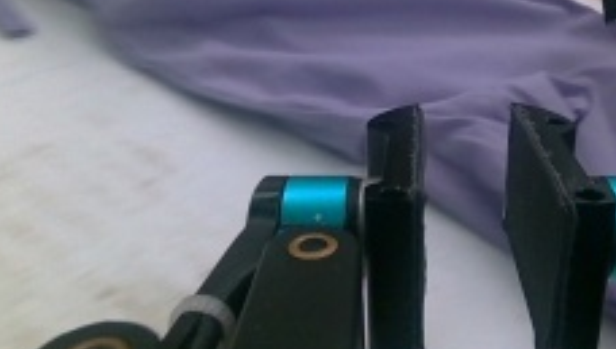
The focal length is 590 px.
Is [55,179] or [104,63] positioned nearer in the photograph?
[55,179]

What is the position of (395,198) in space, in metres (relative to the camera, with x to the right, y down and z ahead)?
(0.012, 0.003, 0.078)

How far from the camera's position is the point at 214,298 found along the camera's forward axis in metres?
0.074

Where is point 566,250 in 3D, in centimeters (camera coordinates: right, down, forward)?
(3.4, 1.0, 7.4)

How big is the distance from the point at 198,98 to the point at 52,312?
0.099 meters

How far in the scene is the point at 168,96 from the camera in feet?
0.774

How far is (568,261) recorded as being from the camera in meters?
0.074

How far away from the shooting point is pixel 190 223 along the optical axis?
193 millimetres

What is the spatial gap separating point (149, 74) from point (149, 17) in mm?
22

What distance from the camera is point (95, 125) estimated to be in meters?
0.220

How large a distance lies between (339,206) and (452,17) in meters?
0.226

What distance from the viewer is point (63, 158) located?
20.7cm

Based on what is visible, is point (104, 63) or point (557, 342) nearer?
point (557, 342)

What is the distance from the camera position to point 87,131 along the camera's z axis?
0.712ft

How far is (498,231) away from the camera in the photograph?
198 millimetres

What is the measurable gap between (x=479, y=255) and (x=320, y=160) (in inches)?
2.67

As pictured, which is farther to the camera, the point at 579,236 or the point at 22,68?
the point at 22,68

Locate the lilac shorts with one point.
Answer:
(287,1)
